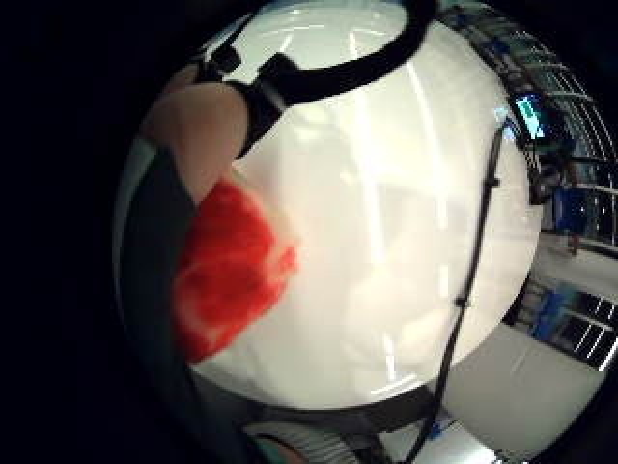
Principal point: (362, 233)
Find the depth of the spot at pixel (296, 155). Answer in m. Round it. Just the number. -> 0.09
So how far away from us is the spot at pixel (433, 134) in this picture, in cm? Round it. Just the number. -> 11
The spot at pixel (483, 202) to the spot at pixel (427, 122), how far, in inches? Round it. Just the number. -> 4
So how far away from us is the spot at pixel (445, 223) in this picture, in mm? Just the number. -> 131
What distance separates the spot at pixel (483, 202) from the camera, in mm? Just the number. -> 142
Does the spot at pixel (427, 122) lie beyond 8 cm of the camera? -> yep
